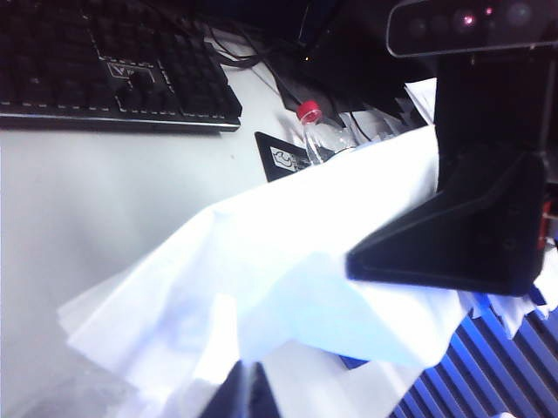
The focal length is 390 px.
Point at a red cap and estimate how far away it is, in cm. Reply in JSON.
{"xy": [310, 108], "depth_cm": 52.6}
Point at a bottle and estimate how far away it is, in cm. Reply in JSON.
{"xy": [326, 138], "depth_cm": 55.2}
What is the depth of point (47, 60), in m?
0.303
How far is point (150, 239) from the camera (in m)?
0.315
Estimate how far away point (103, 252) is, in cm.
28.5
